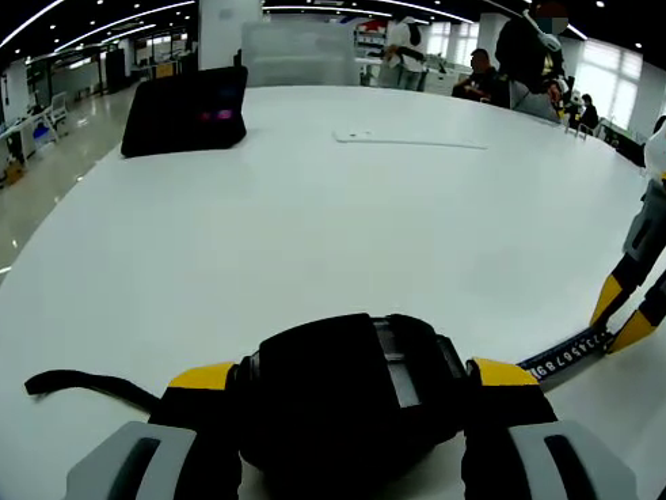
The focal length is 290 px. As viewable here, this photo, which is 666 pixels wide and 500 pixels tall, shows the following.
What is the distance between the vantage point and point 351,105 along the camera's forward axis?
2.166 feet

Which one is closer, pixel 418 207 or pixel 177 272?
pixel 177 272

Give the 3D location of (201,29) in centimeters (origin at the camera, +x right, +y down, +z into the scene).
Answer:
(-245.6, -377.5, 354.4)

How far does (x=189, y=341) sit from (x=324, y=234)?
144 millimetres

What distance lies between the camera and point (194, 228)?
9.83 inches

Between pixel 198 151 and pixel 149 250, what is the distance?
0.233 meters

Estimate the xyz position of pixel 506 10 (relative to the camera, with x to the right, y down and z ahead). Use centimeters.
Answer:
(347.3, -496.9, 353.4)

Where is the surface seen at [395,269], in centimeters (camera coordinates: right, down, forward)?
(4.8, 1.6, 22.1)

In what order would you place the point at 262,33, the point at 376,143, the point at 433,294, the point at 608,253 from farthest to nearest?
the point at 262,33
the point at 376,143
the point at 608,253
the point at 433,294

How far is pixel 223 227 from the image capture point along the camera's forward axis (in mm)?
253

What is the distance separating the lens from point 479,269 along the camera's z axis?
0.223 metres

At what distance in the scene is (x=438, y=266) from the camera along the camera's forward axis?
0.736 ft

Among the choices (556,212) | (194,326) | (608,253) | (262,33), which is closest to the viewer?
(194,326)

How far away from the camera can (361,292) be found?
20.3 cm

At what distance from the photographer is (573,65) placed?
3.492 metres

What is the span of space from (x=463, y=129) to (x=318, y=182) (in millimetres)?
449

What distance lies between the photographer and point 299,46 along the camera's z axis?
2.875 feet

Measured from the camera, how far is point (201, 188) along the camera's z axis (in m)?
0.308

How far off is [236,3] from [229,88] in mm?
5300

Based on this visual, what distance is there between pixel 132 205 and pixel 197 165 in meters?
0.115

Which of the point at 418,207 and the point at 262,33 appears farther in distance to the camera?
the point at 262,33

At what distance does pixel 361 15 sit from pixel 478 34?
9.006 ft

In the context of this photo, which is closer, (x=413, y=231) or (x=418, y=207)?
(x=413, y=231)
